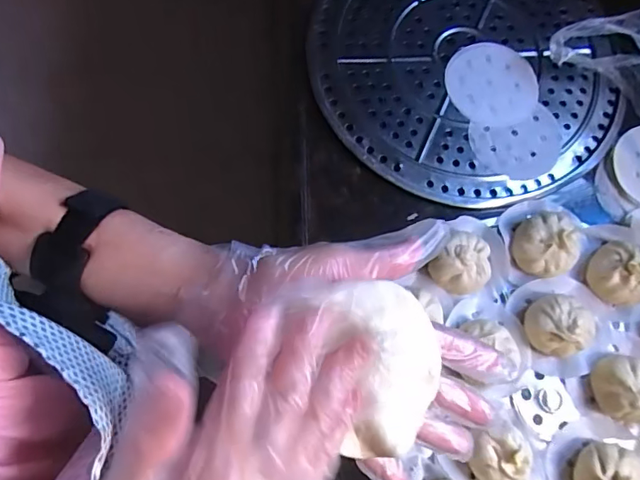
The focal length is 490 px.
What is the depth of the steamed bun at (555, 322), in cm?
45.7
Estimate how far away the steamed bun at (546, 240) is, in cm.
47.6
